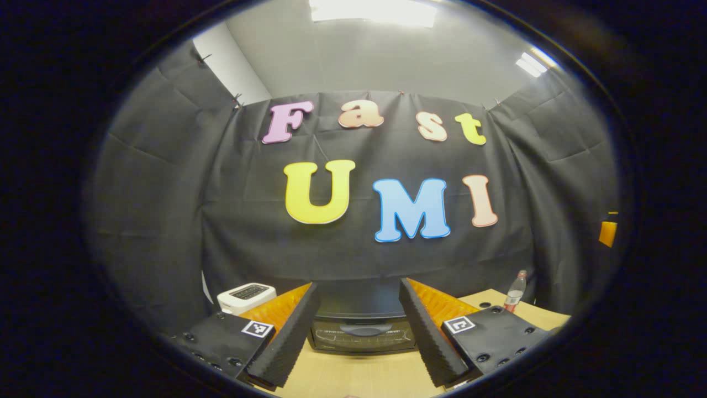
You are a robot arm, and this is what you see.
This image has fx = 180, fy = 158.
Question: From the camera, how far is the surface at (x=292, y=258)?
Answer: 74 centimetres.

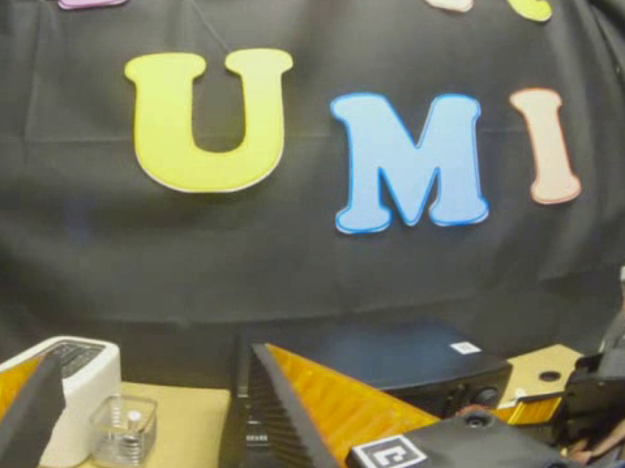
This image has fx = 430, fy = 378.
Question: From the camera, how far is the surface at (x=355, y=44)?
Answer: 88 centimetres.

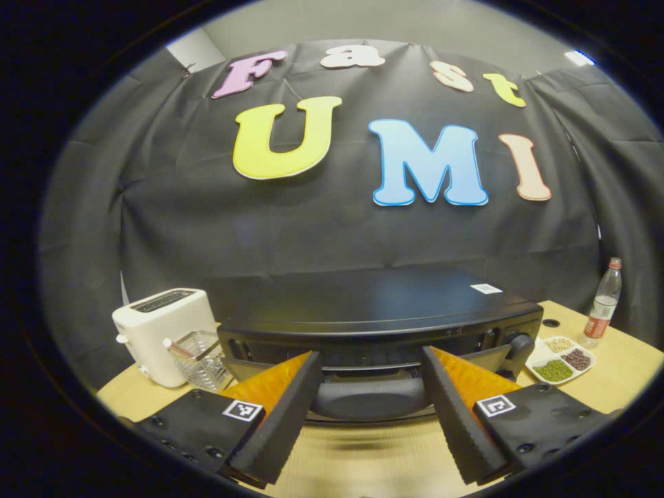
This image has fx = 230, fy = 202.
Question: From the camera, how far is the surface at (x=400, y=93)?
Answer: 55 centimetres.

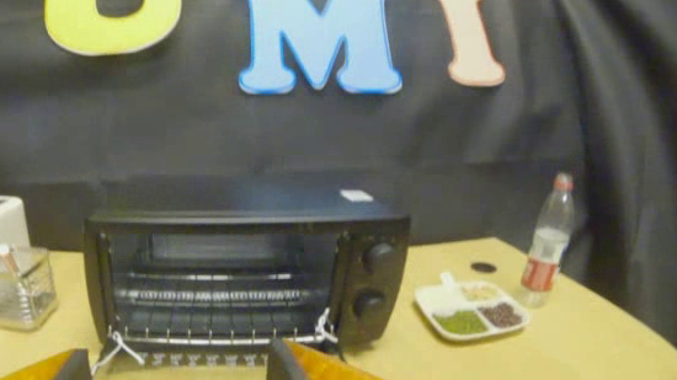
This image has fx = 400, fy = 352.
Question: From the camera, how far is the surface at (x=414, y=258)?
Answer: 82 centimetres.

